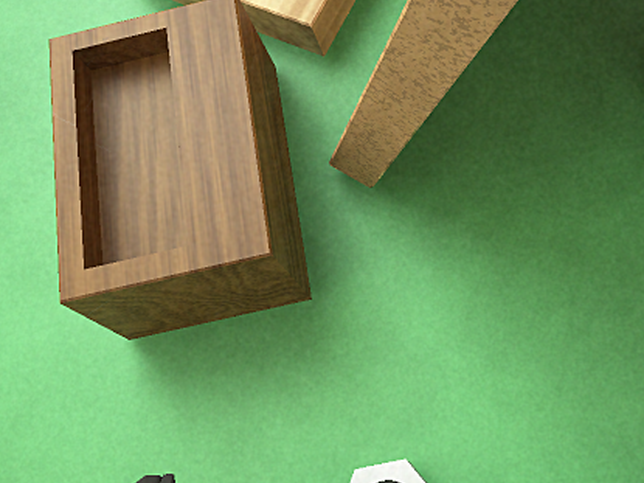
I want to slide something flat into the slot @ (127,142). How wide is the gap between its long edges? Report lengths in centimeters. About 2.3 cm
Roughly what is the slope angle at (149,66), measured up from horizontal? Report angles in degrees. About 1°
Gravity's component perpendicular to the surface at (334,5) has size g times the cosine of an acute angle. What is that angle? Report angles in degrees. About 89°
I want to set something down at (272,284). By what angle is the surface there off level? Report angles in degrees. About 90°
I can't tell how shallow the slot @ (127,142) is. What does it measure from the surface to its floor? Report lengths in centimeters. About 1.0 cm
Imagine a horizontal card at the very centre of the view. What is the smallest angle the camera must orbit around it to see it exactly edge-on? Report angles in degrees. About 68°
